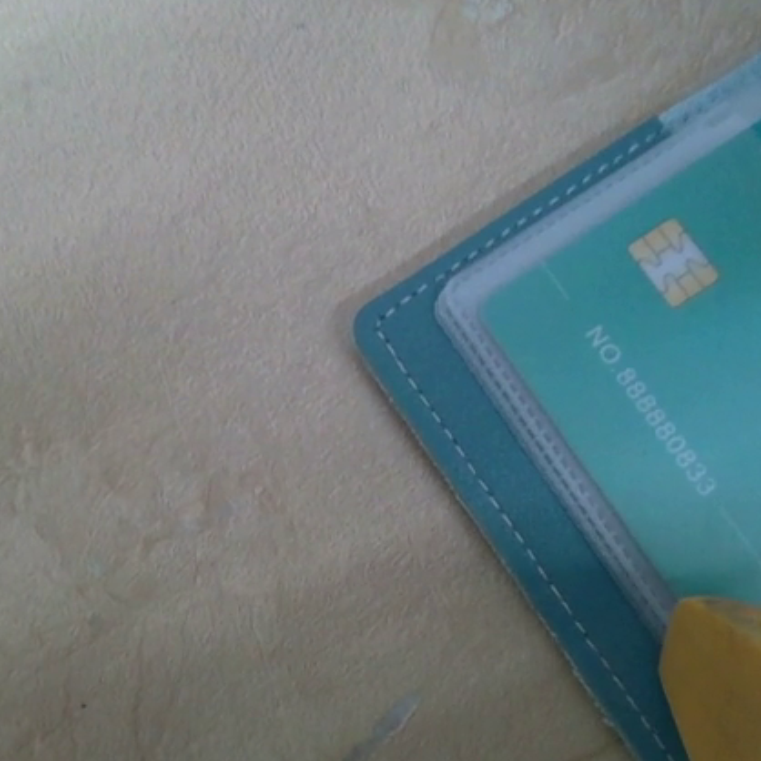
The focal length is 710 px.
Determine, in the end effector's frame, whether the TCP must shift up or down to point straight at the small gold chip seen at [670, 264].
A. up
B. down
A. up
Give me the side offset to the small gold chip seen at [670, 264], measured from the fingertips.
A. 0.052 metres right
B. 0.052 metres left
A. 0.052 metres right
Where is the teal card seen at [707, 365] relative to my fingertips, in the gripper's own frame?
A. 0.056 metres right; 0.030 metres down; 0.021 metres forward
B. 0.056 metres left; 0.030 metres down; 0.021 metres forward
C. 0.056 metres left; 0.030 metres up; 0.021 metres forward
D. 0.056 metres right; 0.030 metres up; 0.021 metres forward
D. 0.056 metres right; 0.030 metres up; 0.021 metres forward
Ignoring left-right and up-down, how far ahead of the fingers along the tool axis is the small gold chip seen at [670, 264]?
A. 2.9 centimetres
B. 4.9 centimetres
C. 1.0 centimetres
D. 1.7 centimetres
A. 2.9 centimetres
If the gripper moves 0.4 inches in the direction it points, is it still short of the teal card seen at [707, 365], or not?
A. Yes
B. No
A. Yes
